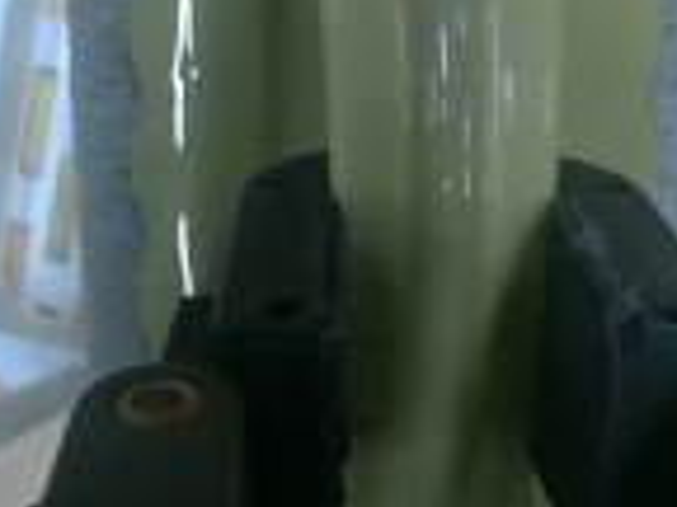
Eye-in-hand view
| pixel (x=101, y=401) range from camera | 7.4 cm |
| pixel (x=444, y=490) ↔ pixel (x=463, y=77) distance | 3.9 cm |
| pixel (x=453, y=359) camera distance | 9.6 cm |
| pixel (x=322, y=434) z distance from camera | 7.9 cm |
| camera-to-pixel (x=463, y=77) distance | 9.3 cm |
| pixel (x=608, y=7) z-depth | 11.5 cm |
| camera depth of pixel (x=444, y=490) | 9.8 cm |
